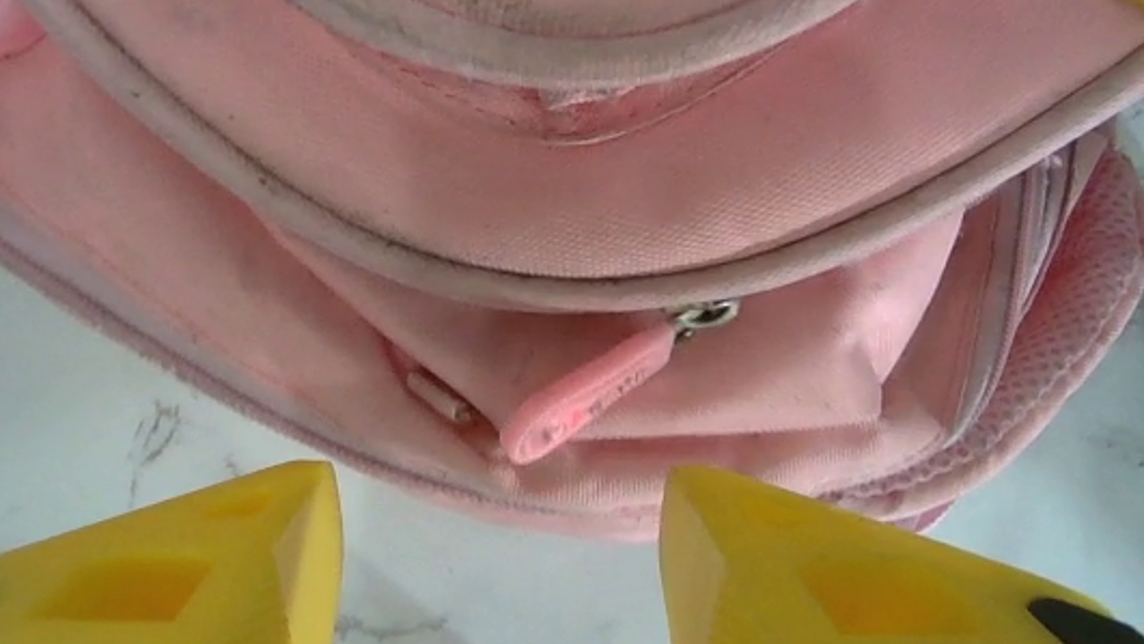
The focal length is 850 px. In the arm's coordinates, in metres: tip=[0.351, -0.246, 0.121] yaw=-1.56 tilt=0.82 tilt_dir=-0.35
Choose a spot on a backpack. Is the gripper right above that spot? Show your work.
Backpack: pixel (572, 126)
Spot straight below the gripper: (337, 476)
Gap right in the image ≈ 0.009 m
Gap up in the image ≈ 0.047 m
Image right, in the arm's axes = (cos(yaw), sin(yaw)) = (cos(-1.56), sin(-1.56)) = (0.011, -1.000)
Image up, in the arm's axes = (-sin(yaw), cos(yaw)) = (1.000, 0.011)
Move = gap right × image right + gap up × image up = 0.009 × (0.011, -1.000) + 0.047 × (1.000, 0.011) = (0.047, -0.008) m
Target = tip + move = (0.351, -0.246) + (0.047, -0.008) = (0.398, -0.254) m
Length of the move = √(0.047² + (-0.008)²) = 0.048 m
Lined up (within 0.02 m)? 0.048 ≥ 0.02, so no
